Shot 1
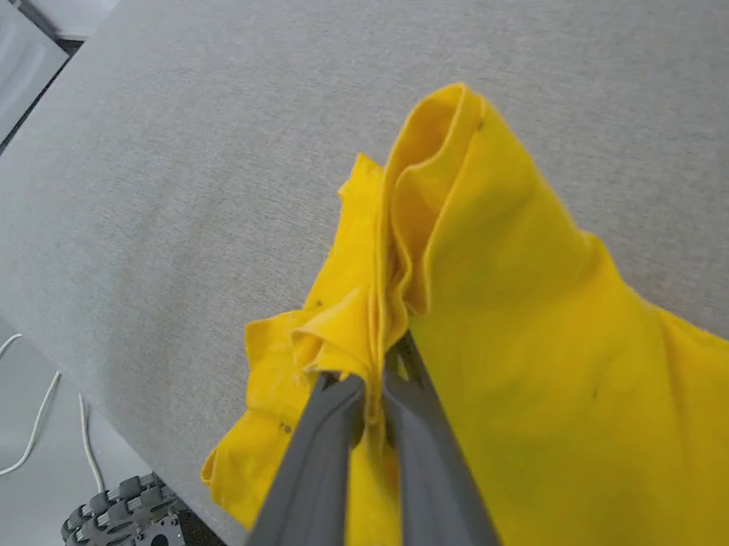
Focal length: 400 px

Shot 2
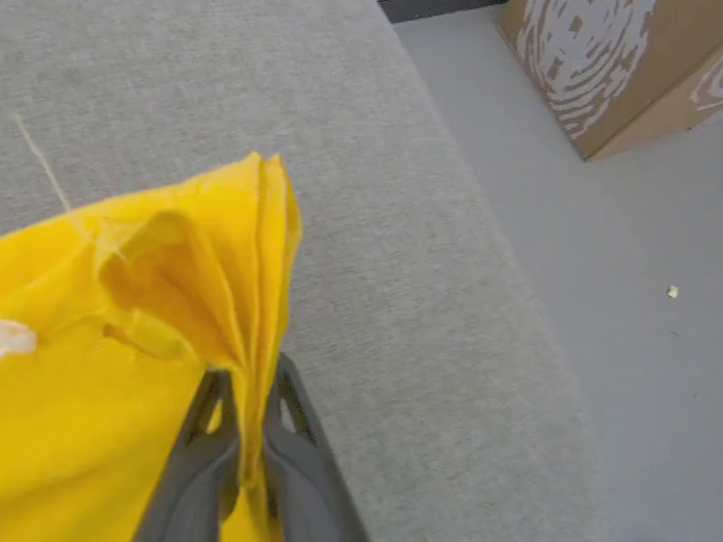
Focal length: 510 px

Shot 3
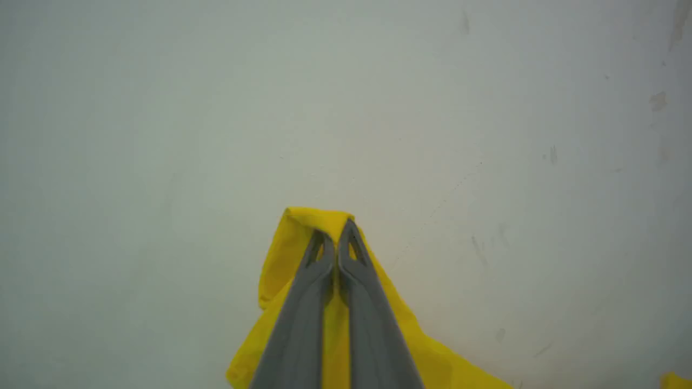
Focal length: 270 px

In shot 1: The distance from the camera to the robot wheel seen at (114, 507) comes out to 39.5 cm.
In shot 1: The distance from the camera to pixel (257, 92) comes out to 28.2 cm.
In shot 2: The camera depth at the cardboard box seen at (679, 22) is 56.9 cm.
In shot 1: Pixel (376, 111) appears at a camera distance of 23.6 cm.
